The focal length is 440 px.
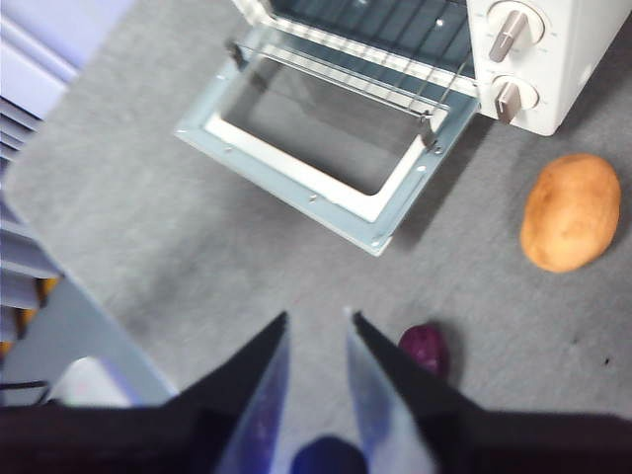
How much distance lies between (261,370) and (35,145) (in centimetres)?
72.0

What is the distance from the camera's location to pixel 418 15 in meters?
0.443

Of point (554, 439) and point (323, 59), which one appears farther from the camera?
point (323, 59)

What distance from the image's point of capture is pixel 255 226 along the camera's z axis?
479mm

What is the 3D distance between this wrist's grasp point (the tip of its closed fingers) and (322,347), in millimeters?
290

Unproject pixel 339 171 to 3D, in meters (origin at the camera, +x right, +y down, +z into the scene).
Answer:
(0.016, -0.067, 0.461)

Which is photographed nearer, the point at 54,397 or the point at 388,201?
the point at 388,201

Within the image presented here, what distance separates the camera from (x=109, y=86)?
2.088 ft

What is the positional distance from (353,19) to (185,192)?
27.1 cm

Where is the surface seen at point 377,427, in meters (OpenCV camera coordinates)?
(0.012, 0.042, 0.097)

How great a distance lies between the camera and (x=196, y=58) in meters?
0.588

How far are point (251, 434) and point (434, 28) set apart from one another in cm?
43.7

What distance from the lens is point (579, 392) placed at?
33.2 centimetres

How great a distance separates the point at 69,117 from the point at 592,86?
658 mm

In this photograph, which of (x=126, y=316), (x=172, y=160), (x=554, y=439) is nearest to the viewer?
(x=554, y=439)

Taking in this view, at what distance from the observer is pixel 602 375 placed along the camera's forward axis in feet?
1.082

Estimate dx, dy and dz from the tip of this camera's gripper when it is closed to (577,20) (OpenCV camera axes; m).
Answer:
(0.142, -0.147, 0.117)

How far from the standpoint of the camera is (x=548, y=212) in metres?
0.327

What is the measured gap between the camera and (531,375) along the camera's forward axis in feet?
1.135

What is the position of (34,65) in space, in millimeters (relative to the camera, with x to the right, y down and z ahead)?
(-785, -461, 1207)

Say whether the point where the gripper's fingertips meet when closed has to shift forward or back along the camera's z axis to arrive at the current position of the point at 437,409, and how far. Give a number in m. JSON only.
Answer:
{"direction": "back", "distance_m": 0.055}

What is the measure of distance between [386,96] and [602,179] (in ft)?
0.640

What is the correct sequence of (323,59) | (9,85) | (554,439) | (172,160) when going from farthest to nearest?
(9,85) → (172,160) → (323,59) → (554,439)

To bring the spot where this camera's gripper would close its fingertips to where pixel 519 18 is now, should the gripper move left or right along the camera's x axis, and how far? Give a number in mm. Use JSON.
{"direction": "right", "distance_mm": 113}

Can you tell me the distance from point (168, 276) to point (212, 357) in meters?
0.112

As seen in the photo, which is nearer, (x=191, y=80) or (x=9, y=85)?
(x=191, y=80)

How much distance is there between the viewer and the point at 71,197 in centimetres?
59.8
